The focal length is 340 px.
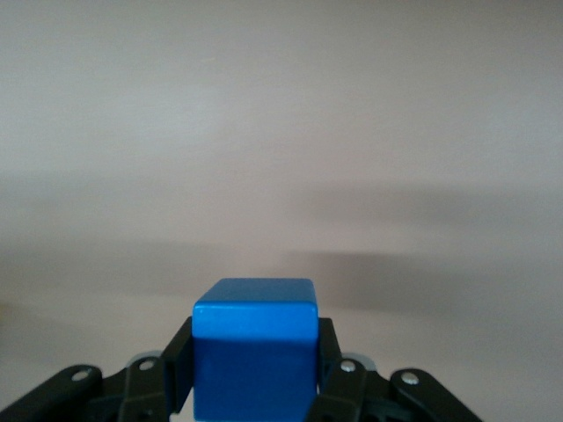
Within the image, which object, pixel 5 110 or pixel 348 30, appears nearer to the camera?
pixel 348 30

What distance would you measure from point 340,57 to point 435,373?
301 mm

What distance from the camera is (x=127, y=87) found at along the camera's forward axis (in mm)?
301

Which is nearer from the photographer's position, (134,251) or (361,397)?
(361,397)

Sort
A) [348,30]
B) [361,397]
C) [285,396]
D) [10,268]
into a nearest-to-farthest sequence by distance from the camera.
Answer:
[361,397], [285,396], [348,30], [10,268]

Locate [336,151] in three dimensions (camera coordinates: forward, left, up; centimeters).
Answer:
(29.4, -4.5, 5.2)

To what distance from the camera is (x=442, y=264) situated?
30.3cm

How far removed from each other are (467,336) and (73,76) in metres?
0.431

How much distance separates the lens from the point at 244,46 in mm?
285

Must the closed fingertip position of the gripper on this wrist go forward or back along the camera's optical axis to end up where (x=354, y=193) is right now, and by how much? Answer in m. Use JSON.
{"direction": "forward", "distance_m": 0.135}

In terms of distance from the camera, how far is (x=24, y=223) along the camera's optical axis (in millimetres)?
334

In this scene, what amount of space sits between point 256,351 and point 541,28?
12.49 inches

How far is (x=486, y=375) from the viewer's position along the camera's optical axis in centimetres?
31.9

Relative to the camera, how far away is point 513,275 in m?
0.299

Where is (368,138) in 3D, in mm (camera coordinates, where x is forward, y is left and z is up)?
(289, -72, 63)

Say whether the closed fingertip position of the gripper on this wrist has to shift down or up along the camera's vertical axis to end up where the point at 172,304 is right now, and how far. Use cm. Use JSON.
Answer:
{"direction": "down", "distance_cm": 3.1}

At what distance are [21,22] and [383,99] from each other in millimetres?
323

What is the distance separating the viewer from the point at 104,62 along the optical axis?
29.8 centimetres

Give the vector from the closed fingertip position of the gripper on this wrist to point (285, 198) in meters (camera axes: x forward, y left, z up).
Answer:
(0.142, -0.012, 0.072)

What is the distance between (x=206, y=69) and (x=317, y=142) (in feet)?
0.375

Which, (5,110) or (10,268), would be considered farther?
(10,268)

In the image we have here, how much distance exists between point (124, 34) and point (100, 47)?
0.081ft

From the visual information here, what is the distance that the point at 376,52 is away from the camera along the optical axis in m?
0.277

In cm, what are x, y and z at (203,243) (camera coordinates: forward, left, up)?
(32.1, 7.5, -2.9)

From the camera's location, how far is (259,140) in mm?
298

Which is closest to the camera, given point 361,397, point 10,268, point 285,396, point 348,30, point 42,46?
point 361,397

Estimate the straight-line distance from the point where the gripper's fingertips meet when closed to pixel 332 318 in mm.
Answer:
173
